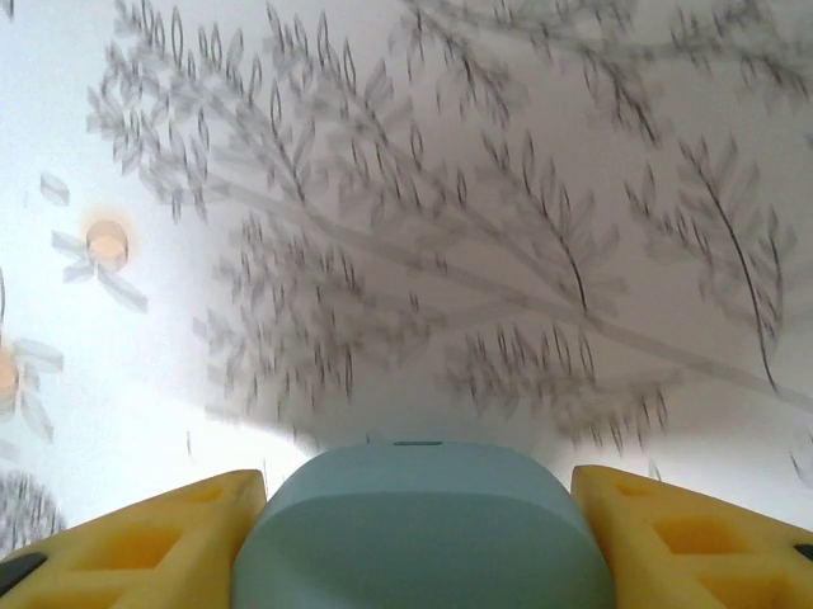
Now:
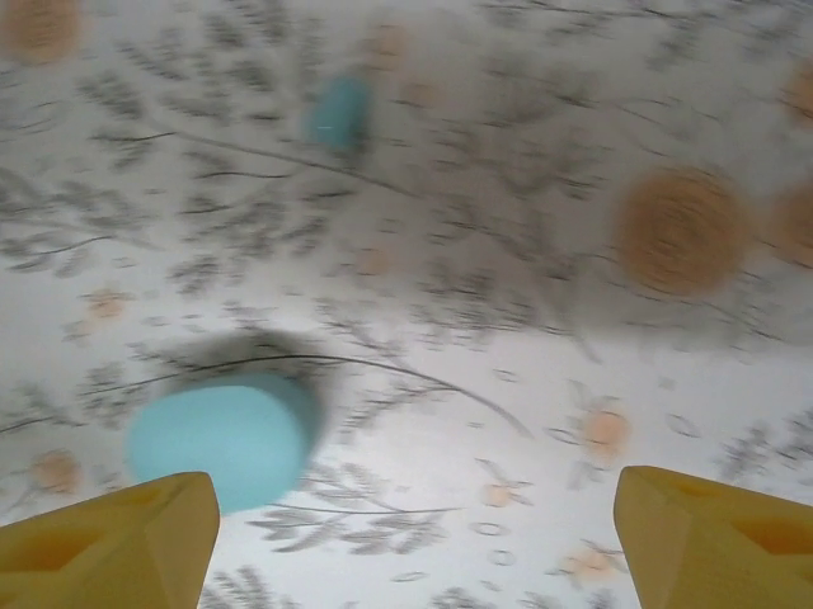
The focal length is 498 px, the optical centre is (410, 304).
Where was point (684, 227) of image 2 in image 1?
out of view
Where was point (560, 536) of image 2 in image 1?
out of view
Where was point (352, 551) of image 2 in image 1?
out of view
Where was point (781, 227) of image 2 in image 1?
out of view
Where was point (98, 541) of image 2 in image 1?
on the gripper
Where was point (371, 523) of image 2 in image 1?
out of view
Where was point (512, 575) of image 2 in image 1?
out of view
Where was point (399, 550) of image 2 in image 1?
out of view
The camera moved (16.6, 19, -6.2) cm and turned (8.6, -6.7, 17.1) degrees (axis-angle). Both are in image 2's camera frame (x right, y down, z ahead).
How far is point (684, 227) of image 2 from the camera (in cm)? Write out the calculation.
Same point in image 1: out of view, so can't triangulate
Depth ≈ 15.0 cm
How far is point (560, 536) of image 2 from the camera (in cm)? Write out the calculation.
Same point in image 1: out of view, so can't triangulate
Depth ≈ 16.6 cm
